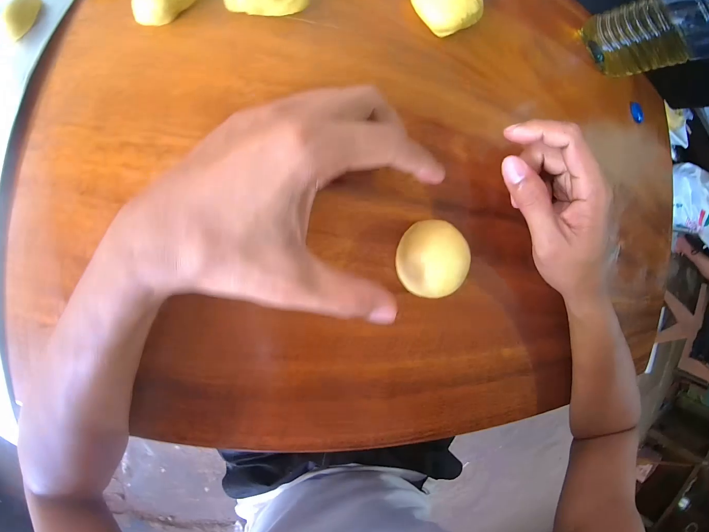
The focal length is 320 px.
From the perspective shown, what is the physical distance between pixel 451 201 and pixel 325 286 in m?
0.123

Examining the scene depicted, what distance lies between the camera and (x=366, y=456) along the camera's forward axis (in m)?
0.376

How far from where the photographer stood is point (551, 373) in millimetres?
263

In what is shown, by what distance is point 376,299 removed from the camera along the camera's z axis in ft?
0.492

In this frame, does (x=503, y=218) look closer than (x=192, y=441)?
No

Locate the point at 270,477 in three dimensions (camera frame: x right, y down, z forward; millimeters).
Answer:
(-109, 285, 350)

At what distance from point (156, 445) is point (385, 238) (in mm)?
1197

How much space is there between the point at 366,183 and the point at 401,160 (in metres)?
0.054

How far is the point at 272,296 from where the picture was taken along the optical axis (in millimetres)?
128

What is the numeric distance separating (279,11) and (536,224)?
209 millimetres

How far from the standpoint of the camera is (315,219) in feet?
0.606

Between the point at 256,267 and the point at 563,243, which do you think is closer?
the point at 256,267

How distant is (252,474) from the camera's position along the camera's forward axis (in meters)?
0.355

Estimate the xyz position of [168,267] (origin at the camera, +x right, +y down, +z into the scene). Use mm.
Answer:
(-72, 0, 109)

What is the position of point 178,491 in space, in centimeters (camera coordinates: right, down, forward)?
(-70.8, 92.6, 91.5)

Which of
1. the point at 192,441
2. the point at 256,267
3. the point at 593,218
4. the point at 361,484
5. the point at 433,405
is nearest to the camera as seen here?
the point at 256,267

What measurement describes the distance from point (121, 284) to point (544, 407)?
0.364 metres

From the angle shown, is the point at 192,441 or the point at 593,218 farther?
the point at 192,441

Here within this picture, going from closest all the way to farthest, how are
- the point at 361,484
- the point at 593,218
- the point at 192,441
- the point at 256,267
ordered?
the point at 256,267 < the point at 593,218 < the point at 192,441 < the point at 361,484

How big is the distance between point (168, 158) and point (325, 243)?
0.355 feet

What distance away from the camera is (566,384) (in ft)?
0.902

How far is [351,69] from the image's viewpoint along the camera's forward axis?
175 millimetres

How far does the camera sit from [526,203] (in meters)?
0.176
